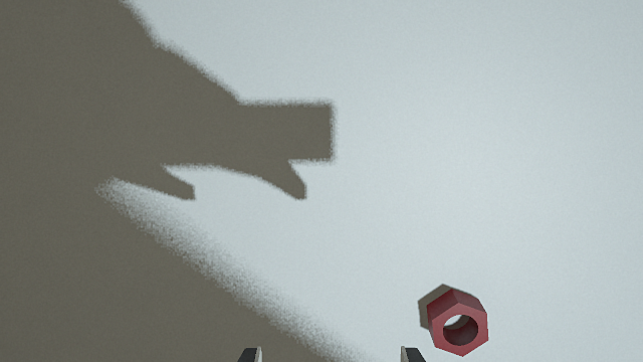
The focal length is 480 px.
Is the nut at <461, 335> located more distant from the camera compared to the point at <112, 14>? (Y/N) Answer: Y
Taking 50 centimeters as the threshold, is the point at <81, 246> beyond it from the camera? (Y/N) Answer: N
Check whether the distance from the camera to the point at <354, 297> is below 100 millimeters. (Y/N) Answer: N
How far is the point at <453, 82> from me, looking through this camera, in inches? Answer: Its depth is about 8.3 inches.
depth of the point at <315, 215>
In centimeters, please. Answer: The depth is 22.7 centimeters.
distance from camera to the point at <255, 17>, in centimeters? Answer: Maybe 20.3 centimeters.
